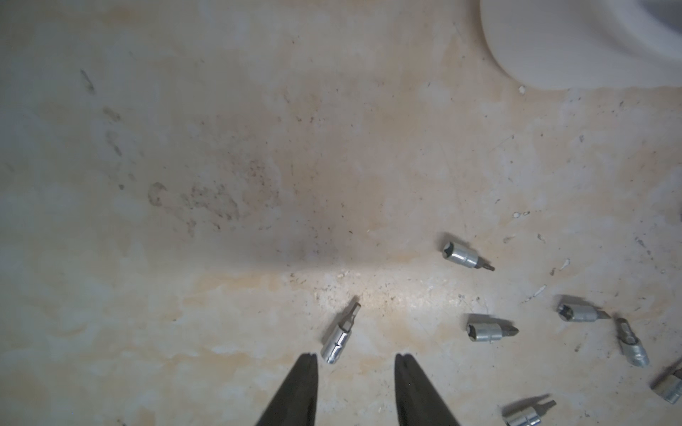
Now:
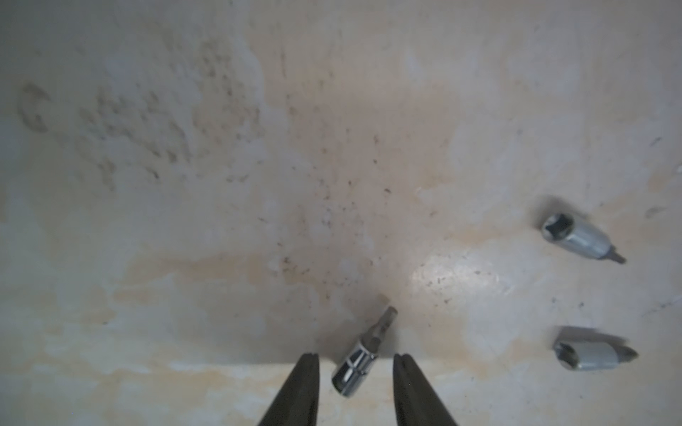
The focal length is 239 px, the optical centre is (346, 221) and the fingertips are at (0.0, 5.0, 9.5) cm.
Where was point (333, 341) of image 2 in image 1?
[321, 328]
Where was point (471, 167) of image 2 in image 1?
[397, 217]
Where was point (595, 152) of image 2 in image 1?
[465, 207]
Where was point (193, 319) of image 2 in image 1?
[231, 316]
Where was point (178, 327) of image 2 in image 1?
[221, 322]
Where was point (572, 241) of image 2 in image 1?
[453, 258]
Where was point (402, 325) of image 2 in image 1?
[365, 315]
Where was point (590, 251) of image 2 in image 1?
[467, 263]
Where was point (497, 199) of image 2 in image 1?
[414, 235]
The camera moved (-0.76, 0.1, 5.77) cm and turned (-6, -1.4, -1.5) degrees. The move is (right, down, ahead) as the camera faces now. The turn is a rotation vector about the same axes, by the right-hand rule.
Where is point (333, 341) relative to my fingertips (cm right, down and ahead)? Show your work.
Same point in image 1: (321, 328)
Lens distortion: small
Without the rotation = (321, 328) rotated by (6, 1.4, 1.5) degrees = (325, 298)
Parallax in y = 298 - 341 = -43 px
Pixels from centre = 298 - 221 = 77 px
Depth = (focal length × move down - pixels from centre × move ahead) / parallax = (239 × 0.1 - 77 × 5.77) / (-43) = (23.9 - 444.29) / (-43) = -420.39 / (-43) = 9.8 cm
Right of the camera ≈ -0.5 cm
Down from the camera ≈ 4.6 cm
Offset = (right, down, depth) - fingertips = (-0.5, 4.6, 9.8) - (0.0, 5.0, 9.5) = (-0.5, -0.4, 0.3) cm
Between the fingers? yes
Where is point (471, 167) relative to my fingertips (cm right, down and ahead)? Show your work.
Same point in image 1: (397, 217)
Lens distortion: small
Without the rotation = (397, 217) rotated by (6, 1.4, 1.5) degrees = (404, 193)
Parallax in x = 404 - 471 = -67 px
Pixels from centre = 404 - 346 = 58 px
Depth = (focal length × move right - pixels from centre × move ahead) / parallax = (239 × (-0.76) - 58 × 5.77) / (-67) = (-181.64 - 334.66) / (-67) = -516.3 / (-67) = 7.7 cm
Right of the camera = (x - centre x) × depth / focal length = (471 - 346) × 7.7 / 239 = 4.0 cm
Down from the camera = (y - centre y) × depth / focal length = (167 - 221) × 7.7 / 239 = -1.7 cm
Offset = (right, down, depth) - fingertips = (4.0, -1.7, 7.7) - (0.0, 5.0, 9.5) = (4.0, -6.7, -1.8) cm
Between the fingers? no
